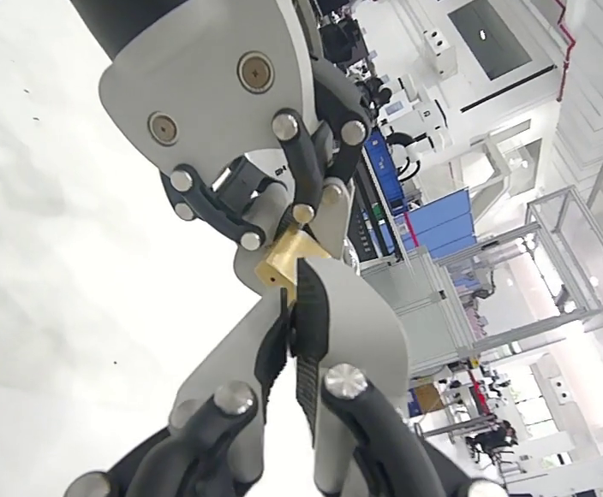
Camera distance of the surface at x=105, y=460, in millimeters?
about 219mm

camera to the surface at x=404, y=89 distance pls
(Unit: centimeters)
about 417cm

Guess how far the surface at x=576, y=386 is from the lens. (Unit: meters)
about 5.39m

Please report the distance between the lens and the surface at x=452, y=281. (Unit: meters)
about 3.01m

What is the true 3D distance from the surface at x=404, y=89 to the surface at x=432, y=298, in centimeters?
about 233cm

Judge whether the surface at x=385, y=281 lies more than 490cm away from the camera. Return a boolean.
false

